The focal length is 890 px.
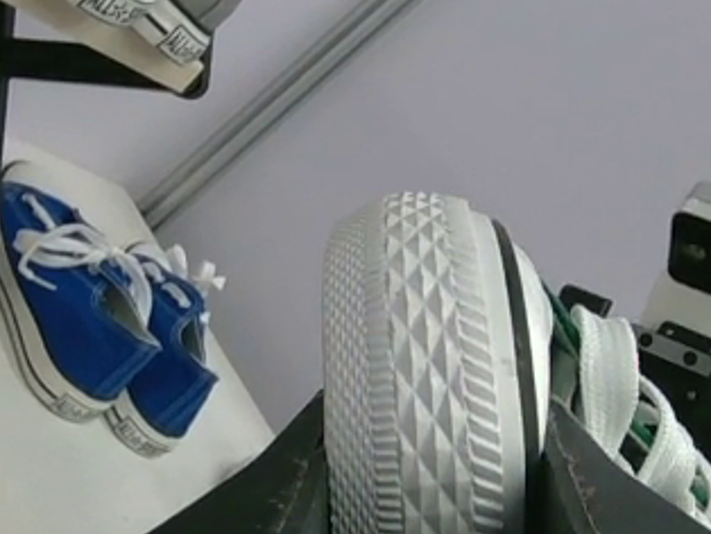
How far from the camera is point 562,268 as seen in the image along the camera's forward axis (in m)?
0.848

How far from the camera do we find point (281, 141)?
1010 millimetres

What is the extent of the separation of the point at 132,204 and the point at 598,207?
49.6 cm

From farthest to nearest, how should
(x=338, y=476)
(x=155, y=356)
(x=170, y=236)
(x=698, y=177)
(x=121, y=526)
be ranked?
(x=170, y=236), (x=698, y=177), (x=155, y=356), (x=121, y=526), (x=338, y=476)

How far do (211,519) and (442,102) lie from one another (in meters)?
0.879

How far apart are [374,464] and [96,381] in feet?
1.738

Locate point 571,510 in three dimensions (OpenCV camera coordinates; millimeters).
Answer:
(22, 25, 89)

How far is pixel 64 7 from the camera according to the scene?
1.387ft

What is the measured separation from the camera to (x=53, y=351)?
608mm

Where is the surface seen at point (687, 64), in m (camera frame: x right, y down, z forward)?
(0.325, -0.198, 0.846)

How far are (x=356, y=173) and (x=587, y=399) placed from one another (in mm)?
799

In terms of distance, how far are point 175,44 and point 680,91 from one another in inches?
21.88

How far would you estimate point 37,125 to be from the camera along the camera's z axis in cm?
87.5

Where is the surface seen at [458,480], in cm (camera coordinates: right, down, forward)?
(1.2, 2.4, 9.9)

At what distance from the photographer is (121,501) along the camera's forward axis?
59.3 centimetres

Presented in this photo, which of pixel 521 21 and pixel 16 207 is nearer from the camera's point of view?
pixel 16 207

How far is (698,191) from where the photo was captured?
0.355 meters

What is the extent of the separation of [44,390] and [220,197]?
459 mm

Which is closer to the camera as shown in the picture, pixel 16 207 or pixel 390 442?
pixel 390 442

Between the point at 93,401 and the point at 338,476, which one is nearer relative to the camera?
the point at 338,476

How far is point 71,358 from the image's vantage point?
604 millimetres

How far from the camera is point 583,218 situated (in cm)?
85.2

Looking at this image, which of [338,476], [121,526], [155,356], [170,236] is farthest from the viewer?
[170,236]
